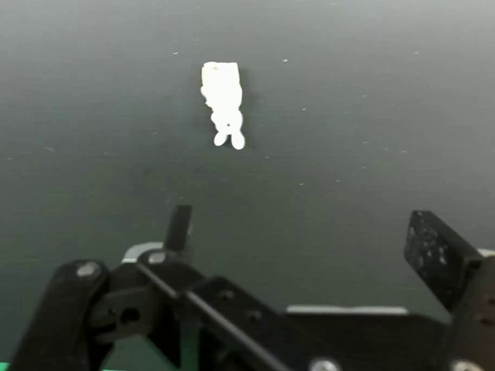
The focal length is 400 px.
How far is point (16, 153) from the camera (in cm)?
48.2
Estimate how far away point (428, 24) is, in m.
0.431
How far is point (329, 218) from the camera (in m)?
0.519
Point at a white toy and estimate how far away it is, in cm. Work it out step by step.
Location: (224, 97)
Edge pixels: (220, 62), (224, 142)
Apparent span = sqrt((224 - 220)**2 + (142 - 62)**2) = 80 px
Actual span ~ 9.3 cm
Depth = focal length * actual span / apparent span = 400 * 9.3 / 80 = 46.5 cm
